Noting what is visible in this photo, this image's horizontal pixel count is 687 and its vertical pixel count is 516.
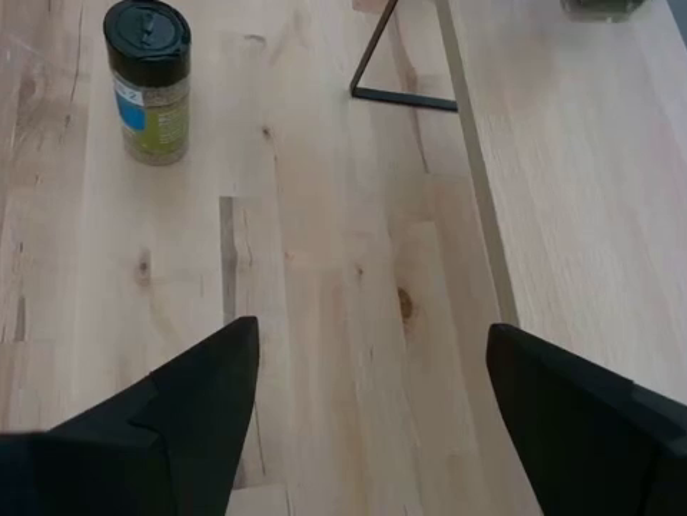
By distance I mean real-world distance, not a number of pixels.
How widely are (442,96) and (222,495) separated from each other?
431 mm

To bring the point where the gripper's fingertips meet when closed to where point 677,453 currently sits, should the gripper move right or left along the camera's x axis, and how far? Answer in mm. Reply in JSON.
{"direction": "right", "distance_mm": 33}

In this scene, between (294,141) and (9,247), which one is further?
(294,141)

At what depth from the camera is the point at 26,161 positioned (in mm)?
302

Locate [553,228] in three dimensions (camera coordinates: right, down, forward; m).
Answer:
(0.104, -0.014, 0.232)

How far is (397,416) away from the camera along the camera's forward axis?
1.065 ft

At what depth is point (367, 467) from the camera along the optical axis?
306 millimetres

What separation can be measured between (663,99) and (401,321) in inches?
8.91

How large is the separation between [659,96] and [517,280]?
7.45 inches

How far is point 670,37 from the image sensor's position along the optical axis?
0.33m

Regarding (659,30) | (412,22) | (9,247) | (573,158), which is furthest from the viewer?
(412,22)

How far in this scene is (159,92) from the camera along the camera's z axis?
261 mm

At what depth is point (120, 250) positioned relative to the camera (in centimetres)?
30.3

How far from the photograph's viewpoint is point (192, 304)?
0.31 metres

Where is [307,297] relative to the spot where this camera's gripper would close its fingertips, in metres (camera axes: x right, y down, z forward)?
(-0.034, 0.009, 0.224)

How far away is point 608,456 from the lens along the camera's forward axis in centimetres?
6.8

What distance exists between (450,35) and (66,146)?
261 mm

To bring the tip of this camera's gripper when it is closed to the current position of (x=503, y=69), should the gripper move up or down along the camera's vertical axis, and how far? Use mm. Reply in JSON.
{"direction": "up", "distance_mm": 125}

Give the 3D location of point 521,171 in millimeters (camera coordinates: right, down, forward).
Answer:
(91, -44, 239)

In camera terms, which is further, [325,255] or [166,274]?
[325,255]

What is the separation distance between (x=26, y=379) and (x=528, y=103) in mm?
325

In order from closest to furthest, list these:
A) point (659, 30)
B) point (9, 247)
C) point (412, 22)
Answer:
point (9, 247)
point (659, 30)
point (412, 22)

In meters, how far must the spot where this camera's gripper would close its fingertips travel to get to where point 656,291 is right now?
0.20

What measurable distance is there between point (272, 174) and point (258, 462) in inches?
8.09

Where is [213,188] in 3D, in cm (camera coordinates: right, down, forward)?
(-9.5, -5.1, 33.9)

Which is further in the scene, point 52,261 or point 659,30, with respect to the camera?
point 659,30

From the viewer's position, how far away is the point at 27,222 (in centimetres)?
29.0
